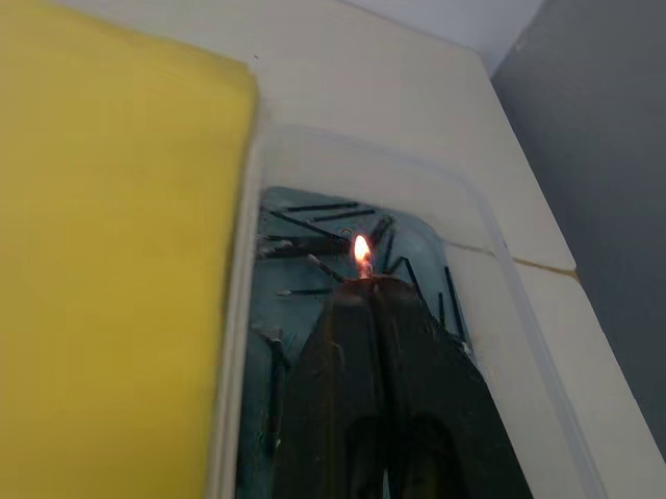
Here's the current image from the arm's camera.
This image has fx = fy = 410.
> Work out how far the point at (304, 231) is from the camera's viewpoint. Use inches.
9.5 in
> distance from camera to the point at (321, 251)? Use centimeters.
23.9 cm
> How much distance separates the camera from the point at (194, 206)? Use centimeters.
22.9 cm
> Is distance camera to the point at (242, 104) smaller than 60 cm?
yes
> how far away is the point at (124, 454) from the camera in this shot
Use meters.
0.150 m
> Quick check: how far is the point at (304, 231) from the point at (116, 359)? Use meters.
0.119 m
